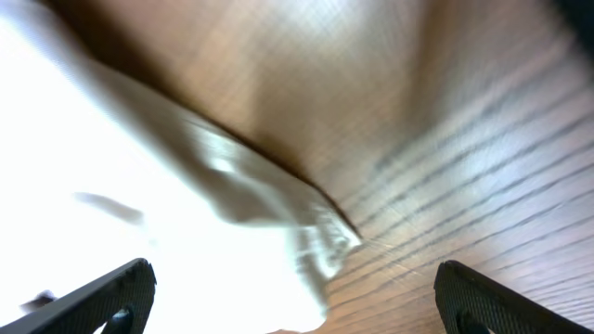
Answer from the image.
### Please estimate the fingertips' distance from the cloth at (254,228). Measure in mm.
60

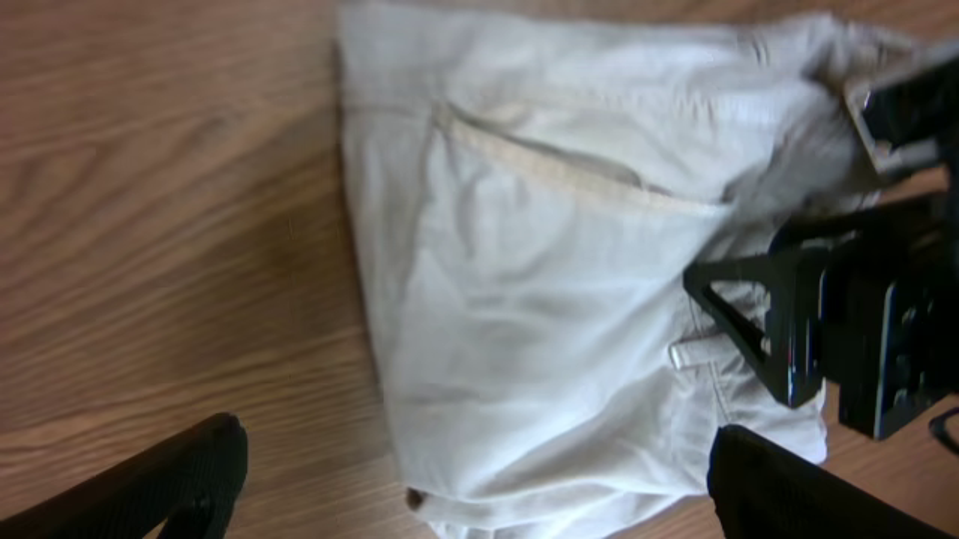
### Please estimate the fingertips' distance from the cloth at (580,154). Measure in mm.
161

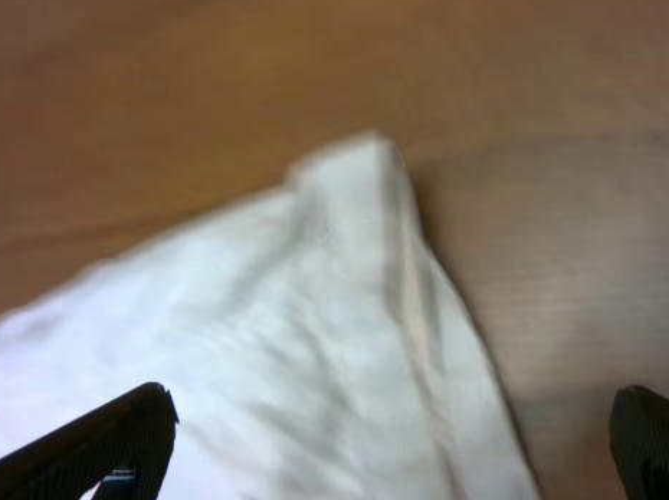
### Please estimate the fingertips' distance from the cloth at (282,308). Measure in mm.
138

